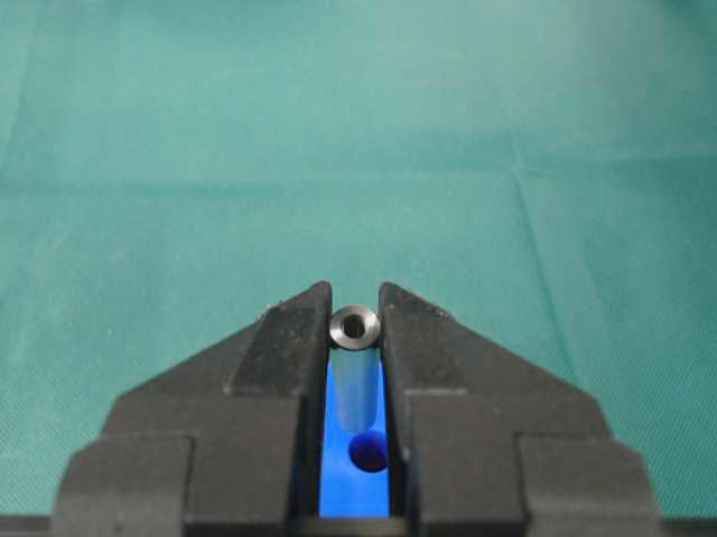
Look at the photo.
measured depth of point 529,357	11.5 inches
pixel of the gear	No gear visible
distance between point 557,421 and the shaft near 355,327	2.5 inches
